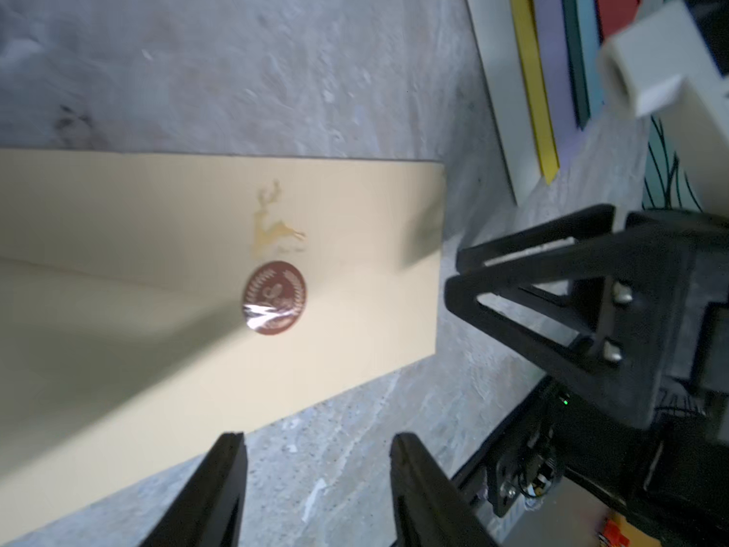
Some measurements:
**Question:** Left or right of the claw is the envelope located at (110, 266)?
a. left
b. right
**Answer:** a.

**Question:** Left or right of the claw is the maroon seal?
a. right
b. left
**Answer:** b.

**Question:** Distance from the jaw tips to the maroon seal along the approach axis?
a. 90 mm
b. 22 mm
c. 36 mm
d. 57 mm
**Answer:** d.

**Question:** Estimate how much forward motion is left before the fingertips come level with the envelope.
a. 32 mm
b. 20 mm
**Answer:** a.

